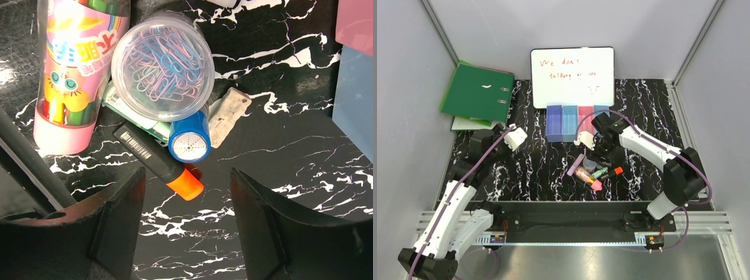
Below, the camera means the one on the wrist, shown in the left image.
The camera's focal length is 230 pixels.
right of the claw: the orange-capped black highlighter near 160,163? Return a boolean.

False

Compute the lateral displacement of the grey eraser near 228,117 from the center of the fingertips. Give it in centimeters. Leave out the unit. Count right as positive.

4

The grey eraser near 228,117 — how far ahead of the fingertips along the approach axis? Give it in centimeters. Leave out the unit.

6

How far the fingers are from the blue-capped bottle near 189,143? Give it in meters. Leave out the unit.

0.02

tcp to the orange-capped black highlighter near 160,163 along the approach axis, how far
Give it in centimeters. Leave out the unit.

4

